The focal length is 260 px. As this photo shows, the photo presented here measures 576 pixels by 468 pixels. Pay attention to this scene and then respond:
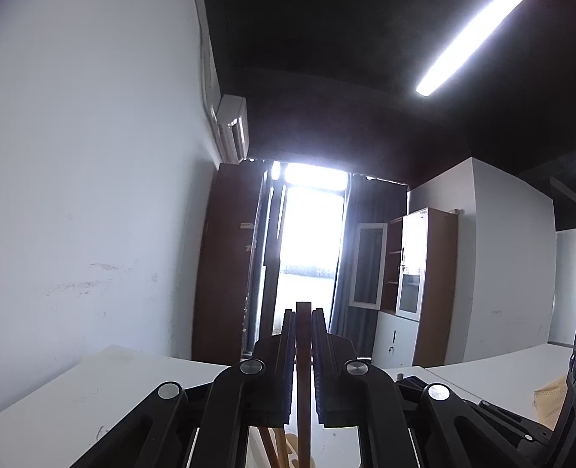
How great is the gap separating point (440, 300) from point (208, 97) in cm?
250.3

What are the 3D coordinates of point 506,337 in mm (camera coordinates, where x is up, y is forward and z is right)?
(-969, 1763, 2130)

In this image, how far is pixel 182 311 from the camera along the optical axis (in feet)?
5.764

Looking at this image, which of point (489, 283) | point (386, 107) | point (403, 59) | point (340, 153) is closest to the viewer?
point (403, 59)

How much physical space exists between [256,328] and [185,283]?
1464mm

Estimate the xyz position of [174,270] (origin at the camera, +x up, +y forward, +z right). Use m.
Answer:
(-0.217, 1.550, -0.722)

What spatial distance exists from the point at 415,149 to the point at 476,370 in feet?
8.524

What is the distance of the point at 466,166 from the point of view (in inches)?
82.99

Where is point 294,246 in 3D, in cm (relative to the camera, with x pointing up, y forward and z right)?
(-16.0, 329.5, 7.5)

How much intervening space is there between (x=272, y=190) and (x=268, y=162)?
0.372 metres

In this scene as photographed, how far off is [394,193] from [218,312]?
2.569 metres

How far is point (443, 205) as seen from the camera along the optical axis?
246.2cm

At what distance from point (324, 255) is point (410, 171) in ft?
5.137

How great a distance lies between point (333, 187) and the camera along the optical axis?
11.170 feet

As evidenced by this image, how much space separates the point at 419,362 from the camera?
1.968 meters

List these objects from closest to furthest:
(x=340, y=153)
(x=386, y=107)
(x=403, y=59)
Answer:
(x=403, y=59) < (x=386, y=107) < (x=340, y=153)

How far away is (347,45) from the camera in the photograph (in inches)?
64.72

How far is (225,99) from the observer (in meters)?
1.925

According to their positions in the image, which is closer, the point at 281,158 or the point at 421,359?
the point at 421,359

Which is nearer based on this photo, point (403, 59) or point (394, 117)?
point (403, 59)

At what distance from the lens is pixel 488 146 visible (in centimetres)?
218.1

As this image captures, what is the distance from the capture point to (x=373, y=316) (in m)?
2.908
